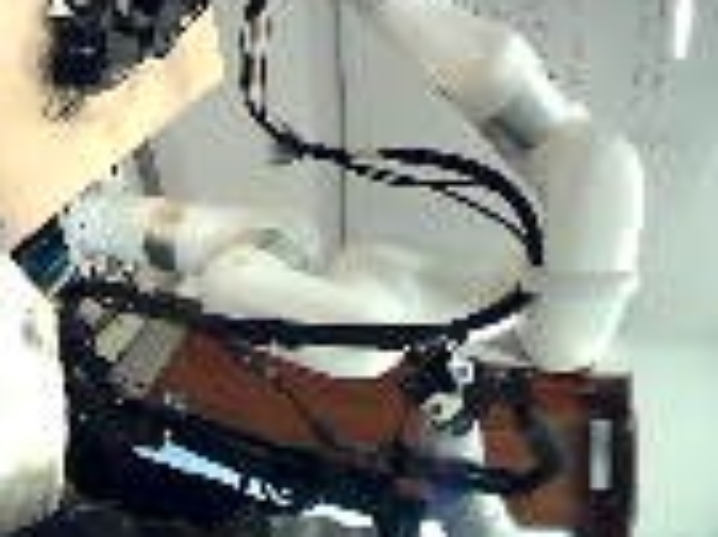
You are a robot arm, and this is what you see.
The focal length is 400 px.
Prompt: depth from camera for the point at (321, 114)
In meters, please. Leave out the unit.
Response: 1.213

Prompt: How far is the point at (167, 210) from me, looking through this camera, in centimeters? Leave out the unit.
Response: 46.0

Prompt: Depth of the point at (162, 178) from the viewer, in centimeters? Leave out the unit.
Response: 149.1

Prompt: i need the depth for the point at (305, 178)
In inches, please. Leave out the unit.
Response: 54.7

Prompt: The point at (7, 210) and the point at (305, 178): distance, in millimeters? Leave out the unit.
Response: 1138

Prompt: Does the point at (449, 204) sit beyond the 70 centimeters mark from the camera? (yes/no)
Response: yes

